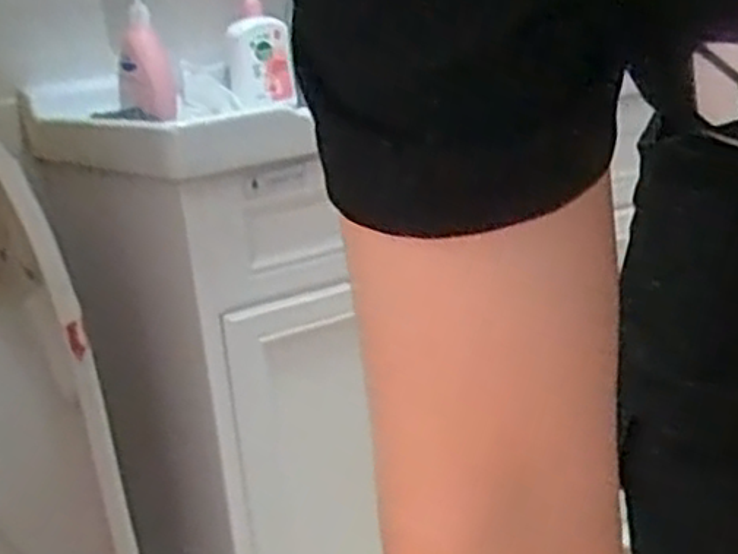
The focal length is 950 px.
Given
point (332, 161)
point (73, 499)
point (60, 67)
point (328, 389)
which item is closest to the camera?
point (332, 161)

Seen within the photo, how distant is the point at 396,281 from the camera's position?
30.1 centimetres

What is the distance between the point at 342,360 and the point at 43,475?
33.1cm

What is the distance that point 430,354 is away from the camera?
0.301 metres

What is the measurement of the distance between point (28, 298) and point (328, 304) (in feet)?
0.966

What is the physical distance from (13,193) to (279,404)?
1.094ft

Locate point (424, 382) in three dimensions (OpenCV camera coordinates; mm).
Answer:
(18, 34, 306)

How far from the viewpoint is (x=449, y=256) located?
0.284m

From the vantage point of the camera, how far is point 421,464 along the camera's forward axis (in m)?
0.311

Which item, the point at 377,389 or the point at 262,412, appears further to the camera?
the point at 262,412

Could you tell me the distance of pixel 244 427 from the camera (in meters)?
0.948

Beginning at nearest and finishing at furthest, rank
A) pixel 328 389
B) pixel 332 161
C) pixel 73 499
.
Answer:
1. pixel 332 161
2. pixel 73 499
3. pixel 328 389

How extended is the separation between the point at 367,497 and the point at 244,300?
1.024 feet

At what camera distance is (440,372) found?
30.1 cm

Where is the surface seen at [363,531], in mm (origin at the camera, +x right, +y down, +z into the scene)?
(-7, 293, 1090)

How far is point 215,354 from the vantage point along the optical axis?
3.021 ft

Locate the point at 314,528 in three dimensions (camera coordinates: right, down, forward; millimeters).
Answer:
(-60, 277, 1042)

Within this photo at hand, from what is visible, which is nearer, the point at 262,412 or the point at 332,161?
the point at 332,161

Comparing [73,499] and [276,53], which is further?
[276,53]

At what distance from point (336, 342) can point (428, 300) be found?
739 millimetres

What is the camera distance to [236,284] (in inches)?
35.72

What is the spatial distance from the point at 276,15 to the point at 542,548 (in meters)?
1.075

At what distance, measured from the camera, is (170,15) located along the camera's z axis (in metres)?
1.229
